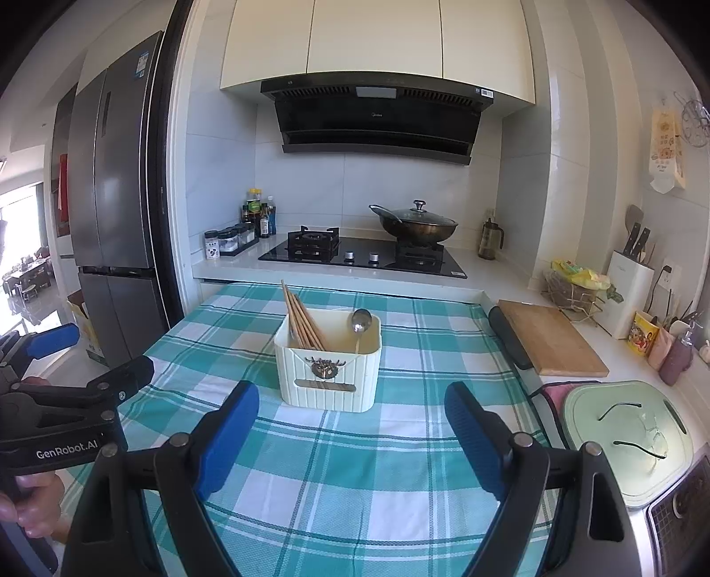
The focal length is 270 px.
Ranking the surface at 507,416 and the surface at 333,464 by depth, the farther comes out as the surface at 507,416.
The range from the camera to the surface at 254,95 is 0.918 m.
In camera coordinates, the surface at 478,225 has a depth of 1.232 m.
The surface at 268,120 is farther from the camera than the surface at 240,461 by 0.801 m.
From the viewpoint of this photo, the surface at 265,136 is 1.167 m away.
